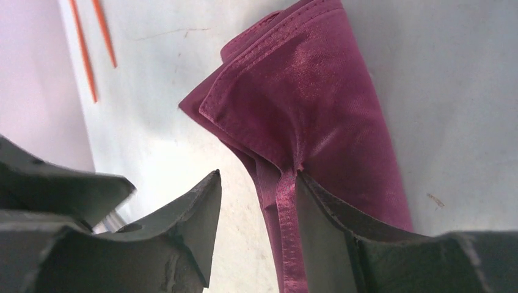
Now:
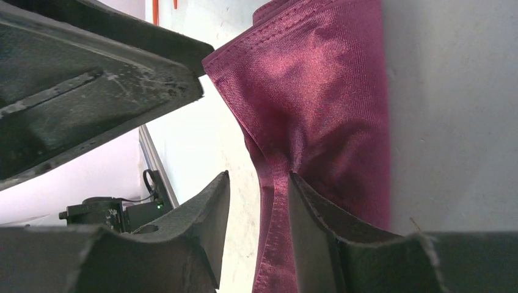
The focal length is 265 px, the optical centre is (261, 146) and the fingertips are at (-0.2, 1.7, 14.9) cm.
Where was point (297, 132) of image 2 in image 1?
[296, 136]
